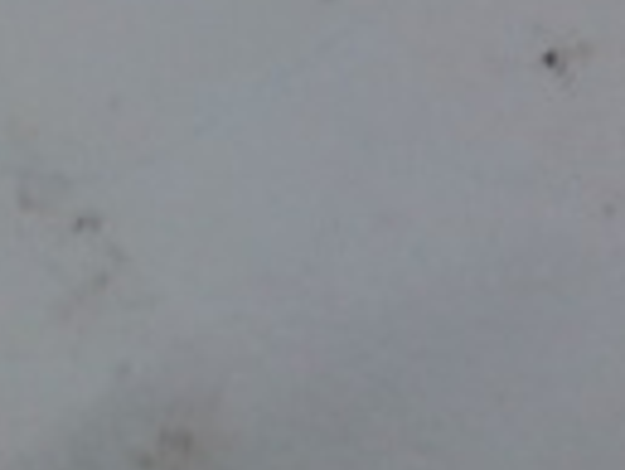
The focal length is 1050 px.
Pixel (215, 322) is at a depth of 8 inches.
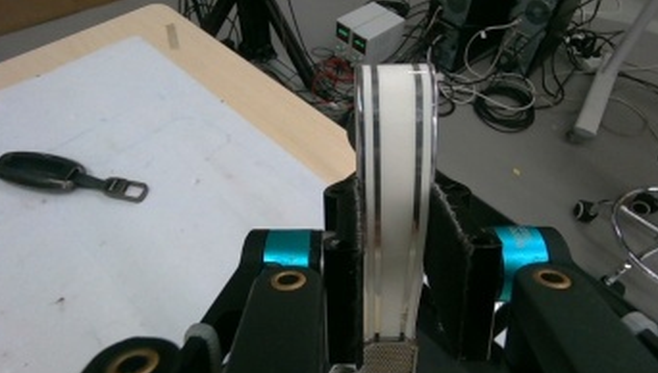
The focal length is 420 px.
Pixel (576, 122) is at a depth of 52 inches.
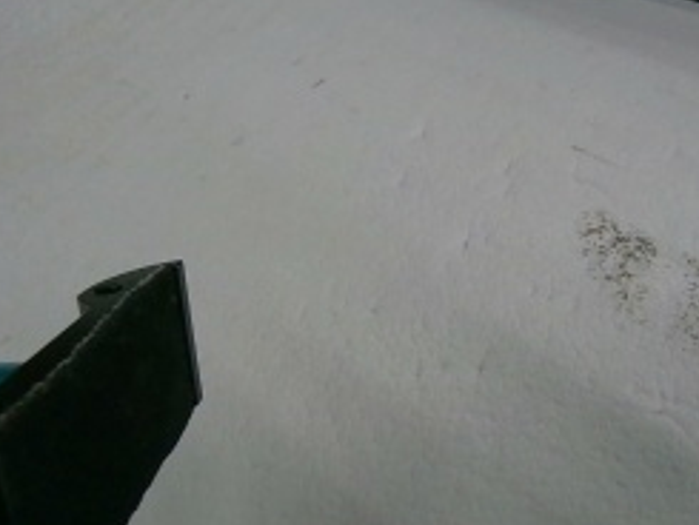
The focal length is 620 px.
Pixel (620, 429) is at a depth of 5 inches.
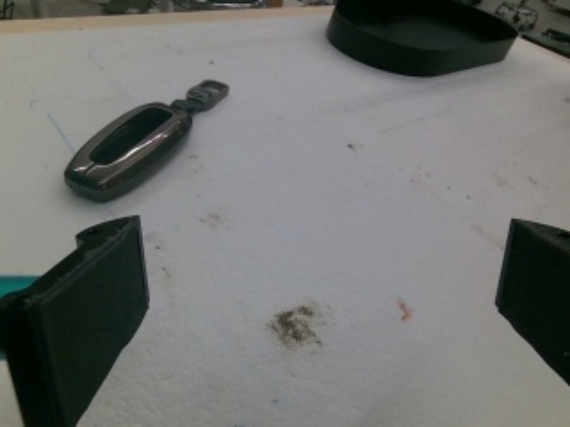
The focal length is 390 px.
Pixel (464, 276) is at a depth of 8 inches.
